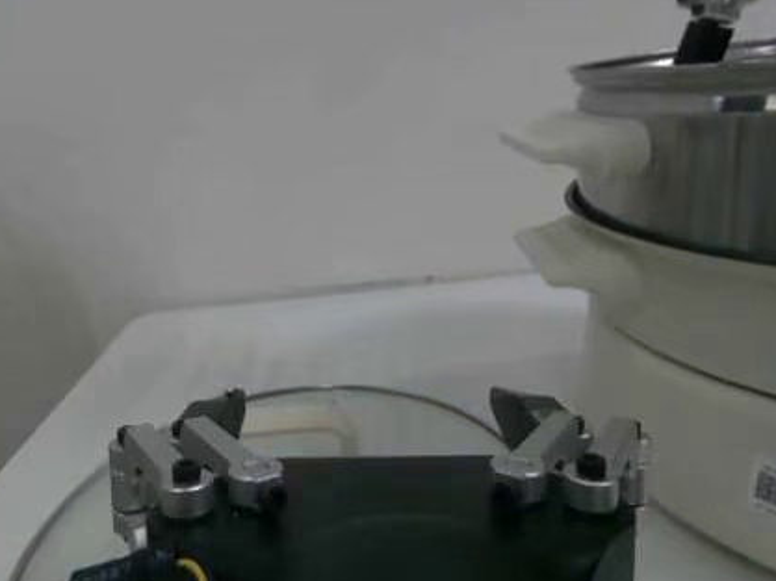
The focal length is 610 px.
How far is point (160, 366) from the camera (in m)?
0.57
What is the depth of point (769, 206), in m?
0.22
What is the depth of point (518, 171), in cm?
64.1
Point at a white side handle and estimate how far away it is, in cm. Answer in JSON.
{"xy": [578, 258], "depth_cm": 29.6}
